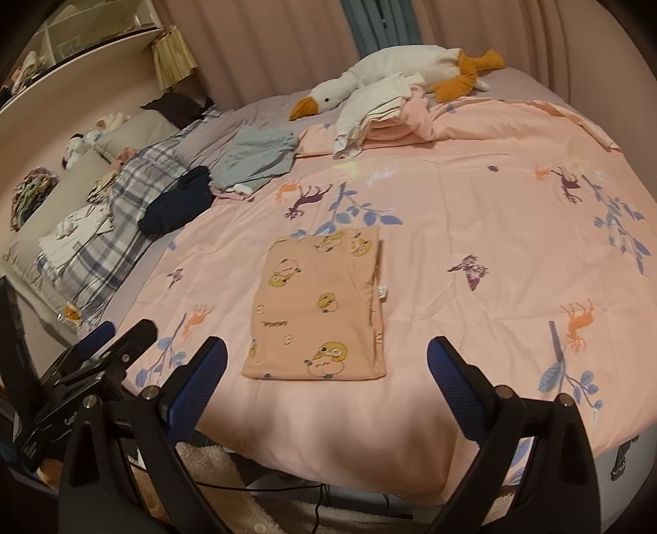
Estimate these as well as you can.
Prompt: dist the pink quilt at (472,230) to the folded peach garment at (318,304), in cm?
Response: Just about 25.9 cm.

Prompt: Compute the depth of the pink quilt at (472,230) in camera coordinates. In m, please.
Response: Maybe 0.342 m.

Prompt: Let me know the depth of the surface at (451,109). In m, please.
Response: That's 0.539 m.

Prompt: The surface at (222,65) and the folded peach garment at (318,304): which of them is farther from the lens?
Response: The surface at (222,65) is deeper.

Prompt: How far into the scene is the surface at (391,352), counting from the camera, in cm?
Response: Somewhere near 26.8 cm.

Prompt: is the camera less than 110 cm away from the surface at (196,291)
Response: Yes

